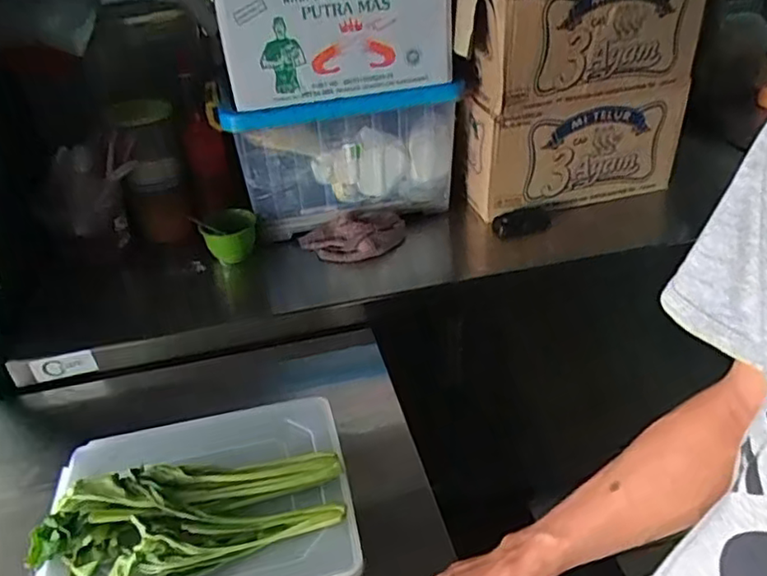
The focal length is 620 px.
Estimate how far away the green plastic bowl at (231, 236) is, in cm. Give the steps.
Edge pixels: (198, 232), (256, 232)
Real span ≈ 10.8 cm
Span in the image = 256 - 198 = 58 px
Distance = focal length * real span / span in the image = 620 * 10.8 / 58 = 115.4 cm
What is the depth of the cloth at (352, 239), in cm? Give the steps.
Edge pixels: (300, 247), (404, 221)
Real span ≈ 20.1 cm
Span in the image = sqrt((404 - 300)^2 + (247 - 221)^2) = 107 px
Distance = focal length * real span / span in the image = 620 * 20.1 / 107 = 116.5 cm
